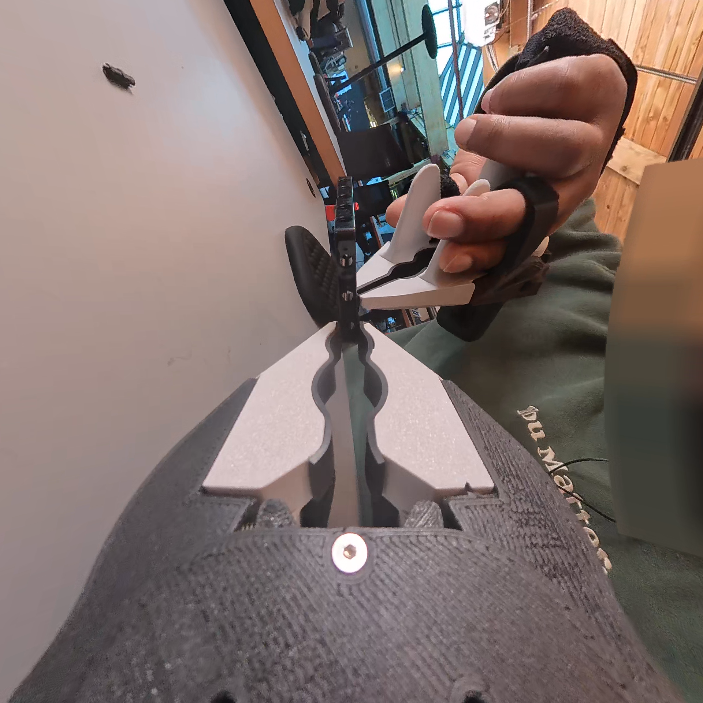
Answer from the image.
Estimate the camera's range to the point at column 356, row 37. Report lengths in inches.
Around 176.4in.
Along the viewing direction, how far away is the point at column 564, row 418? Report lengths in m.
Around 0.262m.
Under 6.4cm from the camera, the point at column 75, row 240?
No.
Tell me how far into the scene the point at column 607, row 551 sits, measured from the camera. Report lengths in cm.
Around 20.6cm.
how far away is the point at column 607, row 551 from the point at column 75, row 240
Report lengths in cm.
Around 34.7cm.
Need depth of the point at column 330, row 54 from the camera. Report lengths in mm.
Around 2768mm.
